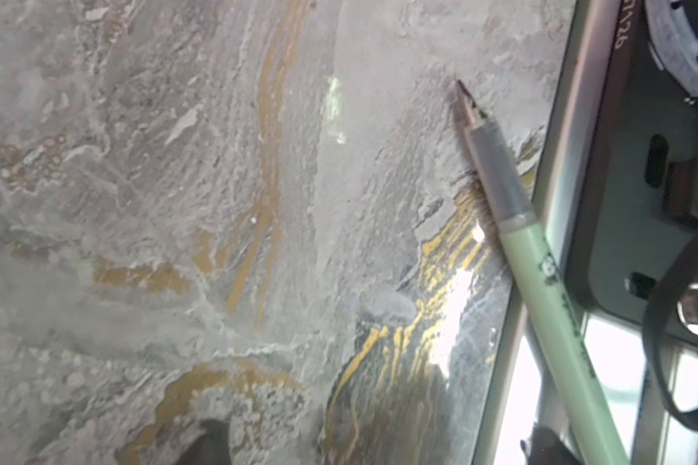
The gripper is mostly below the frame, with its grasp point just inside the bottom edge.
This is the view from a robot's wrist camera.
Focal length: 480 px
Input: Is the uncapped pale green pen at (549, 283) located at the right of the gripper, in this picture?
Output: Yep
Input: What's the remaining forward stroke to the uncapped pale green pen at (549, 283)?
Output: Around 44 mm
